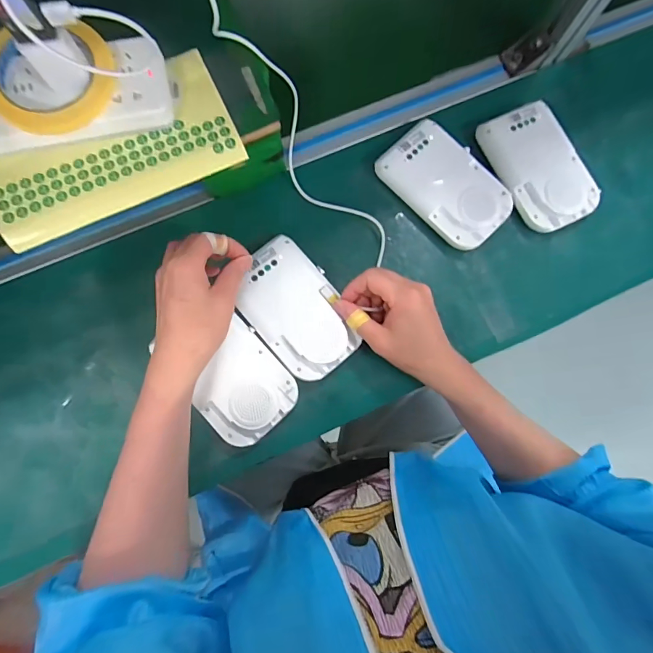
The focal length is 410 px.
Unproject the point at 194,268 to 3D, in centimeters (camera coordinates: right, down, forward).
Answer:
(-11.6, -5.1, 36.1)

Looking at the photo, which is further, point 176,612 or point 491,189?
point 491,189

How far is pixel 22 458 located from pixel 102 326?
0.527 ft

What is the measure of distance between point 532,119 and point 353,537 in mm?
493

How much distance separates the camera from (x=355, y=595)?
294 millimetres

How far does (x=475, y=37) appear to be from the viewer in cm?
65.0

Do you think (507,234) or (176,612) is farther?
(507,234)

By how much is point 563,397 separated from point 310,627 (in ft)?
6.776

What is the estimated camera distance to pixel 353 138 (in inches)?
19.29

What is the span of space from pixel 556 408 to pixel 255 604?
6.887 feet

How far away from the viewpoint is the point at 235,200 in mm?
481

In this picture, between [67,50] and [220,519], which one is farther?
[220,519]

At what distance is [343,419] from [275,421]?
3.20 inches

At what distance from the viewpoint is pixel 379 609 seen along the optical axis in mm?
286

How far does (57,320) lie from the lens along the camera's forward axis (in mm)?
457

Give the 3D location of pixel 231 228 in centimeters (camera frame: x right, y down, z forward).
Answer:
(-11.3, -11.7, 48.8)

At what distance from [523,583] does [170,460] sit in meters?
0.282

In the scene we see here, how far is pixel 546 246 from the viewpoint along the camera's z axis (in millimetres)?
488

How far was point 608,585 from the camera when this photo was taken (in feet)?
0.825

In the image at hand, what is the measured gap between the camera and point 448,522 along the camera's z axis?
0.330 meters

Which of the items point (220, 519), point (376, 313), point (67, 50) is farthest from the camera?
point (220, 519)

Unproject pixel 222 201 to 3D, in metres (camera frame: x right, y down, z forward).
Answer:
(-0.121, -0.146, 0.479)

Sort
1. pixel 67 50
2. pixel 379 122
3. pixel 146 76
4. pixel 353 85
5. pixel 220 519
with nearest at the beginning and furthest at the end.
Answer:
1. pixel 67 50
2. pixel 146 76
3. pixel 379 122
4. pixel 220 519
5. pixel 353 85
